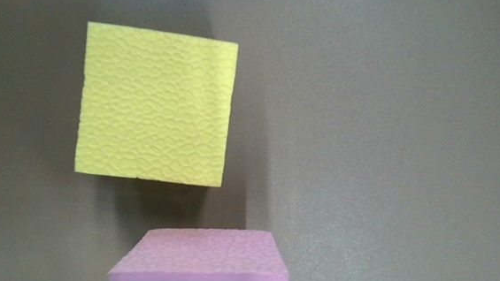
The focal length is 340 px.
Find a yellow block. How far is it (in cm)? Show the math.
Location: (158, 87)
Opposite edges: (82, 97), (229, 112)
Span in pixels = sqrt((229 - 82)^2 + (112 - 97)^2) = 148 px
Physical span ≈ 6.0 cm
Depth = focal length * physical span / span in pixels = 340 * 6.0 / 148 = 13.8 cm
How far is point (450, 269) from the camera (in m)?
0.204
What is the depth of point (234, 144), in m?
0.200
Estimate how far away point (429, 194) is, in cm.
20.1
